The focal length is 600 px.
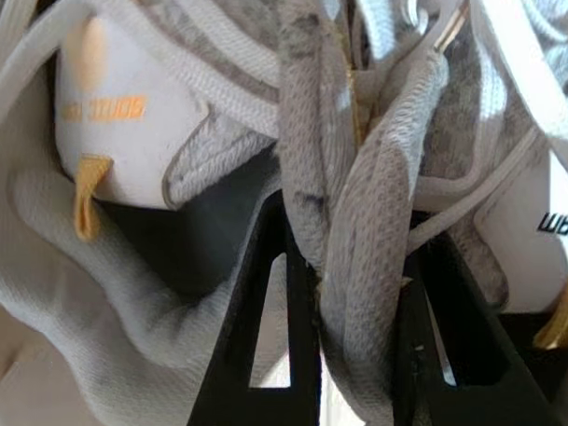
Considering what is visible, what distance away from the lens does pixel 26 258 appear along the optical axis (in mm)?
149

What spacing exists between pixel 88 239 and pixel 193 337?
0.123 ft

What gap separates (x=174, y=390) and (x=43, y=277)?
0.143ft

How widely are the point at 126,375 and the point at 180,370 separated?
1.4cm

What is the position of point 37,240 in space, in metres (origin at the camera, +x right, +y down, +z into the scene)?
(-0.062, 0.007, 0.153)

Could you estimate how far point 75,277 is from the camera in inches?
6.16

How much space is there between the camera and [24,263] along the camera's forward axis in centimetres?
14.8

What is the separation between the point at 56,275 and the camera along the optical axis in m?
0.153

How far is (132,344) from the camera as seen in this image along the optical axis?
0.522 feet

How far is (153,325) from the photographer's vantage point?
16.0cm

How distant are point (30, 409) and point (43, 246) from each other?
0.800ft

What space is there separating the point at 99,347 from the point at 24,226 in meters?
0.036

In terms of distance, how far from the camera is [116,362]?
154 mm

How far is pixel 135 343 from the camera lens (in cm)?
15.9

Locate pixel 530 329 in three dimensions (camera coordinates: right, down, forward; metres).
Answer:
(0.052, 0.025, 0.126)

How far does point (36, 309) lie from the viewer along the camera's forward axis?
0.146 metres

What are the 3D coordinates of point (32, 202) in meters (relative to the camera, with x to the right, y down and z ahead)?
(-0.063, -0.002, 0.152)
